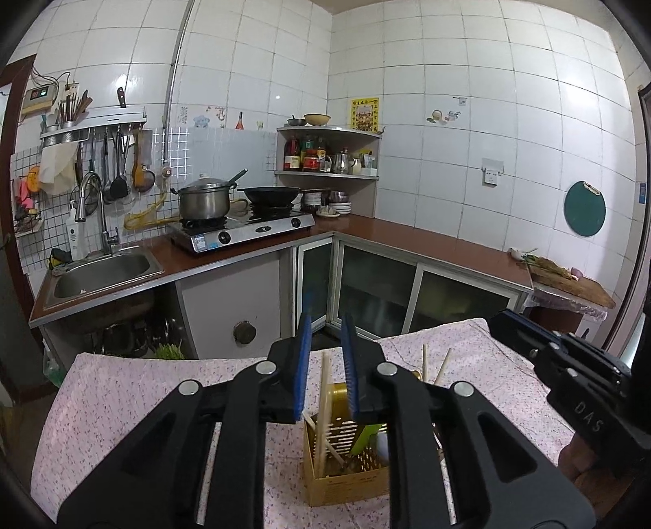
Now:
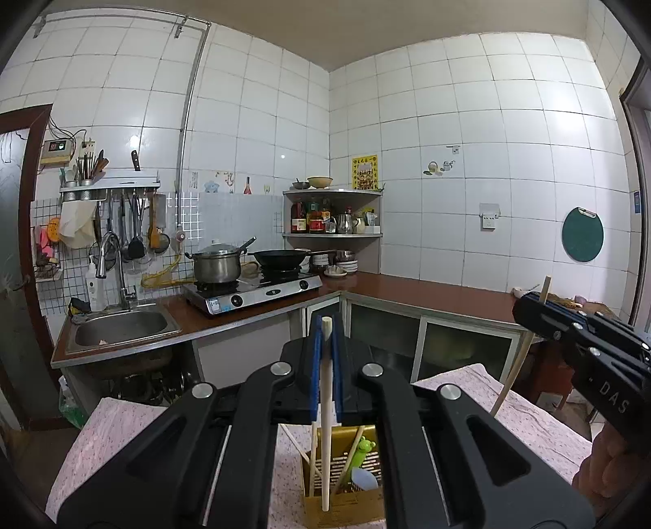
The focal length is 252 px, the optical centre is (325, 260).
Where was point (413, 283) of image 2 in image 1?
[409, 229]
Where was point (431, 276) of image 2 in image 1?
[427, 225]
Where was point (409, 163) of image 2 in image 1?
[412, 109]
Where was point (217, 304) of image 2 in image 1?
[204, 241]
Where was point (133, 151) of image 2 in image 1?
[119, 88]
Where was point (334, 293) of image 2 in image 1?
[326, 233]
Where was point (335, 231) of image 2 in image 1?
[330, 170]
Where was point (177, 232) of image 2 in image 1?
[163, 168]
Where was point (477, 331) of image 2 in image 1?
[475, 285]
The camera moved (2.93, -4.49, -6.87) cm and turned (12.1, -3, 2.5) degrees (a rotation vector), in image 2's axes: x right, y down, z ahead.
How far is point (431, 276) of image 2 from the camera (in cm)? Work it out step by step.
Same point in image 1: (427, 225)
Lens distortion: too large to triangulate
Depth by eye ≈ 167.6 cm
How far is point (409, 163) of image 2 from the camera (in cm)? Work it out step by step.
Same point in image 1: (412, 109)
Lens distortion: too large to triangulate
Depth by eye ≈ 168.3 cm
